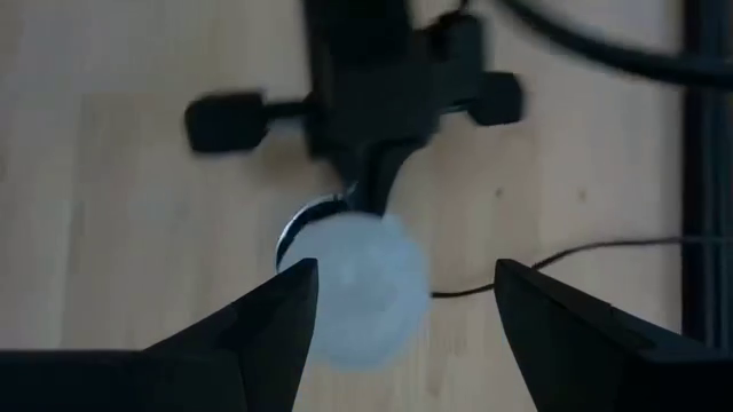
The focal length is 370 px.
The estimated depth of pixel [544, 256] from the camera is 0.291 meters.
The estimated depth of pixel [367, 188] from the camera is 0.225 meters.
The estimated depth of pixel [276, 236] from the camera is 0.269 meters.
The estimated depth of pixel [614, 21] from the camera is 0.310 meters.
The estimated depth of pixel [709, 210] from the camera is 0.297 meters.
The estimated depth of pixel [46, 321] from the camera is 0.249 meters.
The photo places pixel [685, 358] at a depth of 0.055 meters.
